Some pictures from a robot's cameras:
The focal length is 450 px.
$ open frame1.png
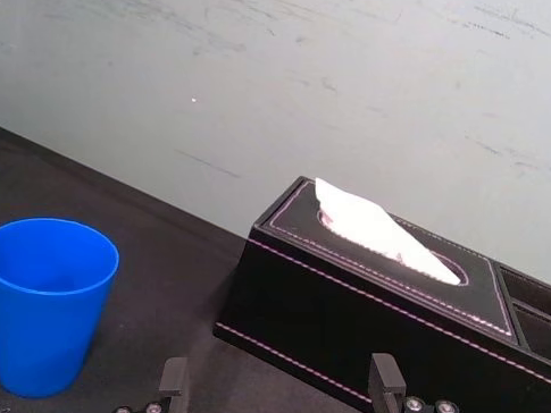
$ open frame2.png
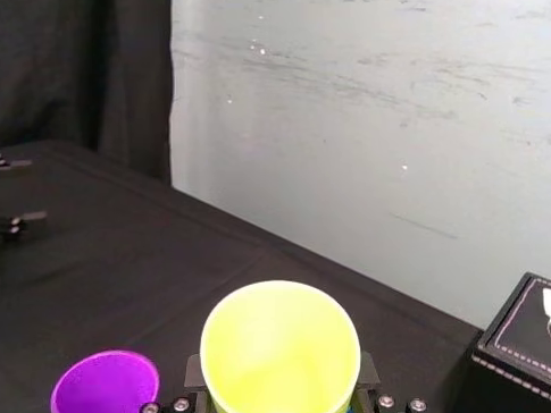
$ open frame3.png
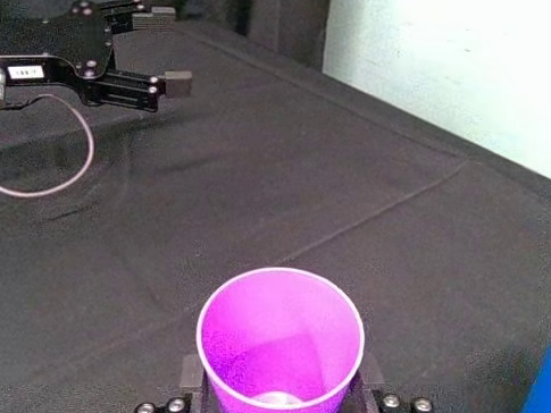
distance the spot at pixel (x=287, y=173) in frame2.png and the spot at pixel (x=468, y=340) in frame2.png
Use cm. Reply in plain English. Close to 52.8 centimetres.
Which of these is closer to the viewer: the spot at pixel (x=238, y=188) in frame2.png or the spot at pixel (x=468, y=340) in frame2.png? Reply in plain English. The nearer one is the spot at pixel (x=468, y=340) in frame2.png.
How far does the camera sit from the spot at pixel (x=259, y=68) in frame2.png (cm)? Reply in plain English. Roughly 87.0 centimetres.
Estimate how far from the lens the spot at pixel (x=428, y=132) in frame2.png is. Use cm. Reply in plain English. That's 69.9 centimetres.
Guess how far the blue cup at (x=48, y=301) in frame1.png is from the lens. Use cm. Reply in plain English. Roughly 19.0 centimetres from the viewpoint.
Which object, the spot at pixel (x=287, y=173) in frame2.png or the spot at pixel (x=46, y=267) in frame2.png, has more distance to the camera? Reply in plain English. The farther one is the spot at pixel (x=287, y=173) in frame2.png.
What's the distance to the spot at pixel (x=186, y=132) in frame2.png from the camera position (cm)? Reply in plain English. The camera is 106.7 centimetres from the spot at pixel (x=186, y=132) in frame2.png.
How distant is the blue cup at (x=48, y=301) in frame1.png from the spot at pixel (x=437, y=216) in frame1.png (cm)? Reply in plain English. Roughly 56.6 centimetres.
